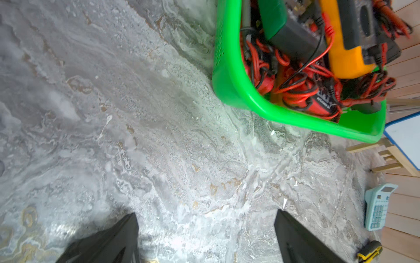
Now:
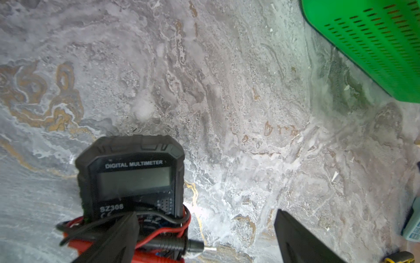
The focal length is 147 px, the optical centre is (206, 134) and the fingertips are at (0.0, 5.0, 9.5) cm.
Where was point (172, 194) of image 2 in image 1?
out of view
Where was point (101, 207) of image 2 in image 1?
out of view
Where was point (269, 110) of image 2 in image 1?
[211, 174]
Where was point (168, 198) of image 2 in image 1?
out of view
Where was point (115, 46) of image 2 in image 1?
[70, 178]
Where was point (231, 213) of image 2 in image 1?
out of view
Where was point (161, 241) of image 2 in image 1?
out of view
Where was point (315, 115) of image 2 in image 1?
[252, 162]
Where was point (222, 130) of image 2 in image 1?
[173, 205]
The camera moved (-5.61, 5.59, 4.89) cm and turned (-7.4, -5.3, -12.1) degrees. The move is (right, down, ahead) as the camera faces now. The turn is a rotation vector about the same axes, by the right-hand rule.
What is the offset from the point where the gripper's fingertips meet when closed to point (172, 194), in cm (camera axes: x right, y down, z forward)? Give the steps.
Match in image 1: out of view, so can't triangulate
Estimated depth ≈ 9.9 cm
Right of the camera ≈ -2.3 cm
Down from the camera ≈ 3.7 cm
From the fingertips = (right, down, depth) − fingertips = (-2.3, 3.7, 9.9) − (0.0, 5.0, 9.5) = (-2.3, -1.3, 0.4) cm
Between the fingers? maybe
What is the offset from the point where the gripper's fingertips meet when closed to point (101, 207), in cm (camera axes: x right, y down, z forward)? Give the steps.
Match in image 1: out of view, so can't triangulate
Estimated depth ≈ 8.6 cm
Right of the camera ≈ -6.1 cm
Down from the camera ≈ 4.0 cm
From the fingertips = (right, down, depth) − fingertips = (-6.1, 4.0, 8.6) − (0.0, 5.0, 9.5) = (-6.1, -1.0, -0.9) cm
Between the fingers? no
